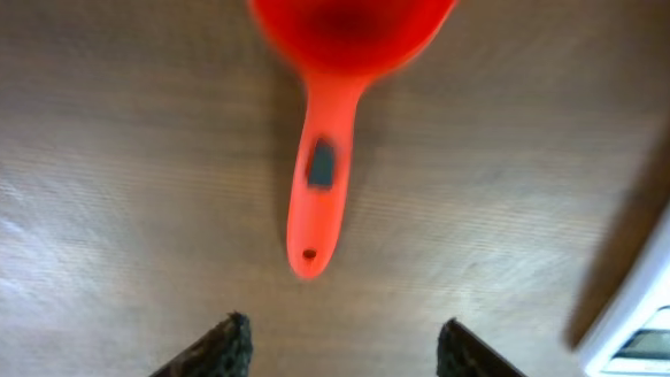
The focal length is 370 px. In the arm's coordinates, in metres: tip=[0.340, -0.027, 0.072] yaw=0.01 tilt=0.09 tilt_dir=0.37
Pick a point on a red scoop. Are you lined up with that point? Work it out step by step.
Red scoop: at (346, 39)
Going straight down, the gripper lands at: (335, 227)
Offset right in the image ≈ 0.004 m
Offset up in the image ≈ 0.070 m
Image right, in the arm's axes = (cos(yaw), sin(yaw)) = (cos(0.01), sin(0.01)) = (1.000, 0.010)
Image up, in the arm's axes = (-sin(yaw), cos(yaw)) = (-0.010, 1.000)
Move = offset right × image right + offset up × image up = 0.004 × (1.000, 0.010) + 0.070 × (-0.010, 1.000) = (0.003, 0.070) m
Target = tip + move = (0.340, -0.027) + (0.003, 0.070) = (0.343, 0.043) m
Distance to move = √(0.003² + 0.070²) = 0.070 m
Lined up (within 0.02 m)? 0.070 ≥ 0.02, so no
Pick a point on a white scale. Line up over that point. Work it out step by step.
White scale: at (651, 343)
Going straight down, the gripper lands at: (335, 227)
Offset right in the image ≈ 0.161 m
Offset up in the image ≈ -0.071 m
Image right, in the arm's axes = (cos(yaw), sin(yaw)) = (cos(0.01), sin(0.01)) = (1.000, 0.010)
Image up, in the arm's axes = (-sin(yaw), cos(yaw)) = (-0.010, 1.000)
Move = offset right × image right + offset up × image up = 0.161 × (1.000, 0.010) + (-0.071) × (-0.010, 1.000) = (0.162, -0.069) m
Target = tip + move = (0.340, -0.027) + (0.162, -0.069) = (0.502, -0.096) m
Distance to move = √(0.162² + (-0.069)²) = 0.176 m
Lined up before the move (within 0.02 m)? 0.176 ≥ 0.02, so no
